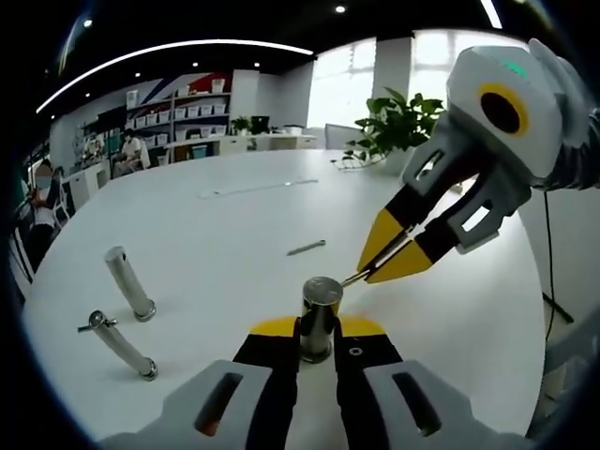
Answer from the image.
Estimate, in the real 3D scene, the distance from the surface at column 261, row 256 to the surface at column 244, row 141. Use centimeters. Round it.
About 282 centimeters apart.
Let me know the depth of the surface at column 189, row 301. Use centimeters. Round it.
The camera is 14 centimeters from the surface at column 189, row 301.
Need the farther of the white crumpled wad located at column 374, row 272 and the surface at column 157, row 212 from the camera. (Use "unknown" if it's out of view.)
unknown
